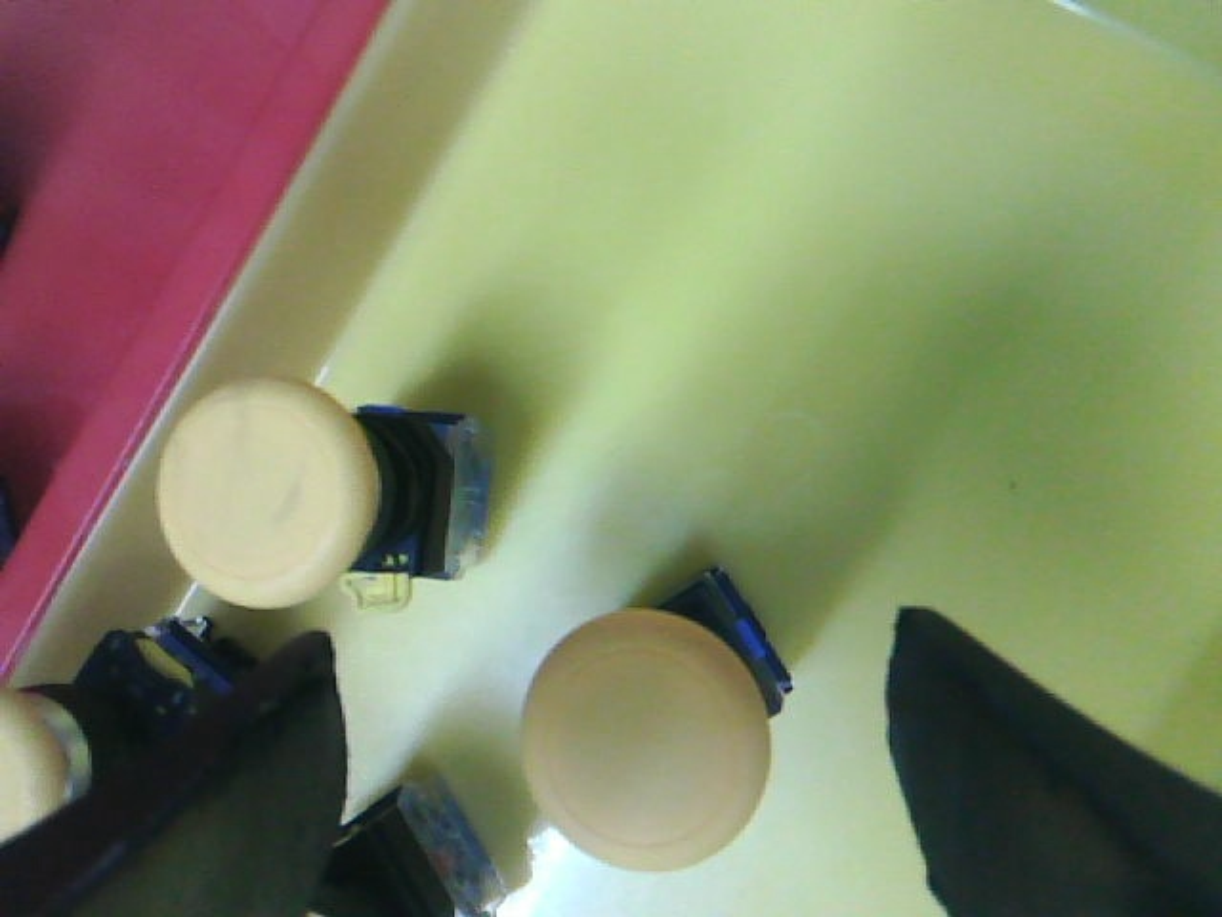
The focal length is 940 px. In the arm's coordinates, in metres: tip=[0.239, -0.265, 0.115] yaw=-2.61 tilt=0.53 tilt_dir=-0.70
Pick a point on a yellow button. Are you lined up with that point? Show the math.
Yellow button: pixel (646, 749)
Where the gripper would land: (662, 670)
Offset right in the picture ≈ -0.003 m
Offset up in the picture ≈ -0.011 m
Picture right, in the arm's axes = (cos(yaw), sin(yaw)) = (cos(-2.61), sin(-2.61)) = (-0.862, -0.507)
Picture up, in the arm's axes = (-sin(yaw), cos(yaw)) = (0.507, -0.862)
Move = offset right · picture right + offset up · picture up = -0.003 · (-0.862, -0.507) + (-0.011) · (0.507, -0.862) = (-0.003, 0.011) m
Goal = tip + move = (0.239, -0.265) + (-0.003, 0.011) = (0.236, -0.254) m
Distance to move = √((-0.003)² + 0.011²) = 0.011 m
Lined up (within 0.02 m)? 0.011 < 0.02, so yes
